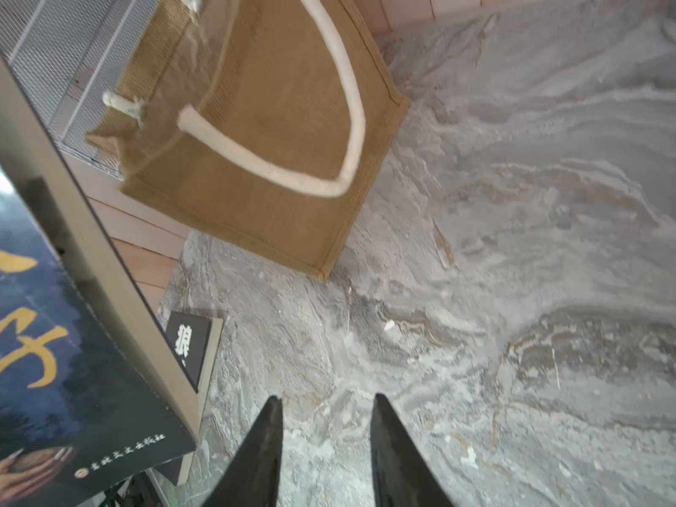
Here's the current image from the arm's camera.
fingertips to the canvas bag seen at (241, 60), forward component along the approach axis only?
Roughly 18.1 centimetres.
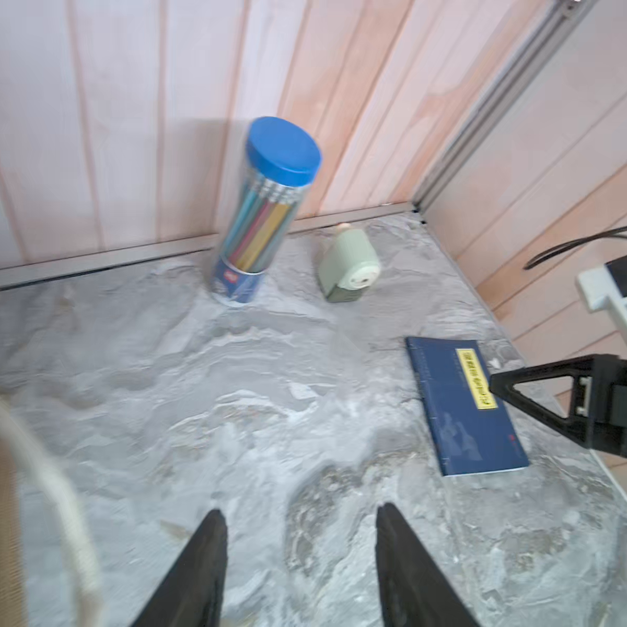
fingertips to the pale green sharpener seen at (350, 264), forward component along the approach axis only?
Roughly 36.4 centimetres.
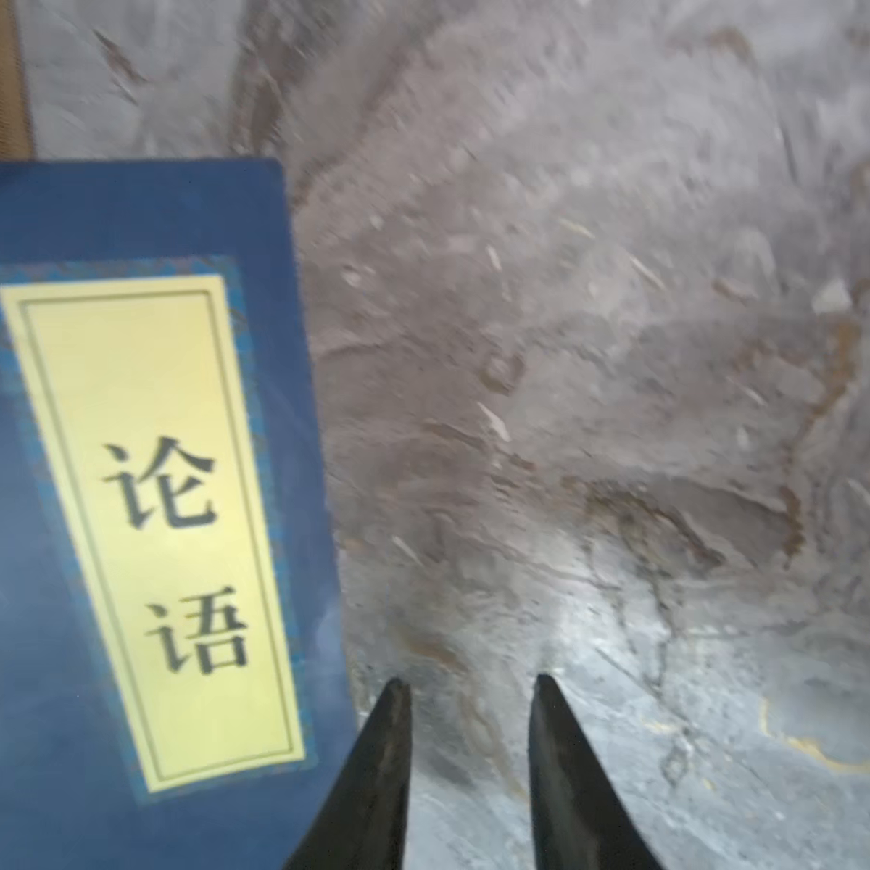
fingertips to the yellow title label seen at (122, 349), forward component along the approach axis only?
Roughly 1.3 centimetres.
